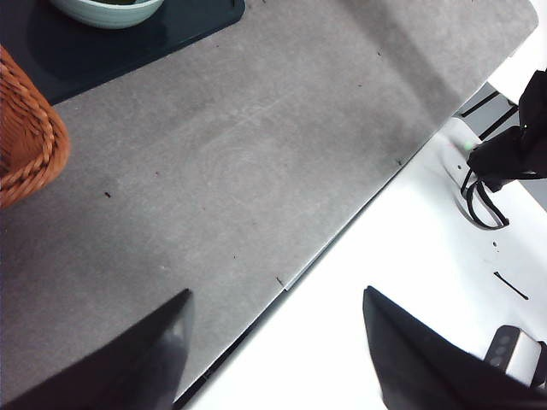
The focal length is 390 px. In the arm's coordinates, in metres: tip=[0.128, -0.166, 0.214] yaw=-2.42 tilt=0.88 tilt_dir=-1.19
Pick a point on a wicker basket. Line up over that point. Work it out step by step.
Wicker basket: at (35, 143)
Where the gripper would land: (181, 355)
Offset right in the picture ~ -0.114 m
Offset up in the picture ~ 0.117 m
Picture right, in the arm's axes = (cos(yaw), sin(yaw)) = (cos(-2.42), sin(-2.42)) = (-0.751, -0.661)
Picture up, in the arm's axes = (-sin(yaw), cos(yaw)) = (0.661, -0.751)
Move = offset right * picture right + offset up * picture up = -0.114 * (-0.751, -0.661) + 0.117 * (0.661, -0.751) = (0.163, -0.013) m
Target = tip + move = (0.128, -0.166) + (0.163, -0.013) = (0.291, -0.179) m
Distance to move = sqrt(0.163**2 + (-0.013)**2) = 0.164 m
Already lined up (within 0.02 m)? 0.164 >= 0.02, so no
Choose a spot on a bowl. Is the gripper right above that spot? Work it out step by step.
Bowl: at (99, 14)
Where the gripper would land: (181, 355)
Offset right in the picture ~ -0.103 m
Offset up in the picture ~ 0.253 m
Picture right, in the arm's axes = (cos(yaw), sin(yaw)) = (cos(-2.42), sin(-2.42)) = (-0.751, -0.661)
Picture up, in the arm's axes = (-sin(yaw), cos(yaw)) = (0.661, -0.751)
Move = offset right * picture right + offset up * picture up = -0.103 * (-0.751, -0.661) + 0.253 * (0.661, -0.751) = (0.245, -0.122) m
Target = tip + move = (0.128, -0.166) + (0.245, -0.122) = (0.373, -0.288) m
Distance to move = sqrt(0.245**2 + (-0.122)**2) = 0.274 m
Lined up (within 0.02 m)? 0.274 >= 0.02, so no
